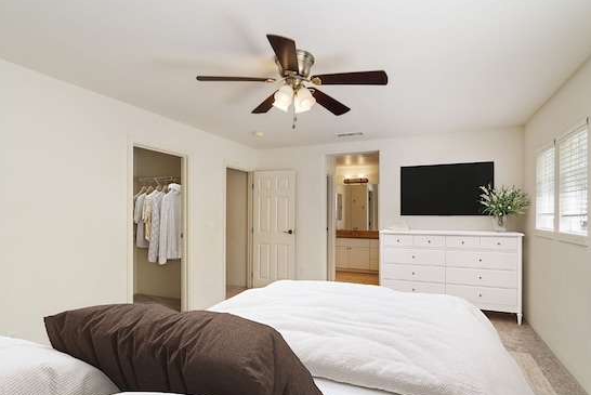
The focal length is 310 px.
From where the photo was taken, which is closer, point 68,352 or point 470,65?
point 68,352

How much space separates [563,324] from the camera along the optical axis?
2.40m

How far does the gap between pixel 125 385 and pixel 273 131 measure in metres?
3.62

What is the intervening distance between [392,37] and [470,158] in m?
2.79

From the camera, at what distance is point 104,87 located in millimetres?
2782

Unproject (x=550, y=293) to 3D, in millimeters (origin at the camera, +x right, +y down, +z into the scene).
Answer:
(2359, 892, 2703)

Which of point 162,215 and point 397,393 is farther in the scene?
point 162,215

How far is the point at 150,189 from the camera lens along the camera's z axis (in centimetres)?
462

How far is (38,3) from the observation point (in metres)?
1.70

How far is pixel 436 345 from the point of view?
1.21 m

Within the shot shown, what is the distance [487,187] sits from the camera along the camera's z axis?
153 inches

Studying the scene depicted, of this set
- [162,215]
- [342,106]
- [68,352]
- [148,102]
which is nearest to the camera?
[68,352]

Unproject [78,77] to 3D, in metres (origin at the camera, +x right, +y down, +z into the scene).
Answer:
(-1.74, -0.96, 2.59)

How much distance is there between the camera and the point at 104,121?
300 centimetres

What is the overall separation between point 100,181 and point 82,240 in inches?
22.0

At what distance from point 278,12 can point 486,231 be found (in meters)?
3.71

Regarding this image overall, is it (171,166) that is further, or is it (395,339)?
(171,166)

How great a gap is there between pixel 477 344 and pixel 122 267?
309cm

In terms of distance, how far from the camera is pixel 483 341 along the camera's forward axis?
1.29 meters

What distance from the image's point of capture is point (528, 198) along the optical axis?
137 inches

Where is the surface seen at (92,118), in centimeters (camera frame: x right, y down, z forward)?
(-183, -71, 290)

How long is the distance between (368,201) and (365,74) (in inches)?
199

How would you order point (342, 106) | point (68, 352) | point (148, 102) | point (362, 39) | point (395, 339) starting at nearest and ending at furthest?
1. point (68, 352)
2. point (395, 339)
3. point (362, 39)
4. point (342, 106)
5. point (148, 102)
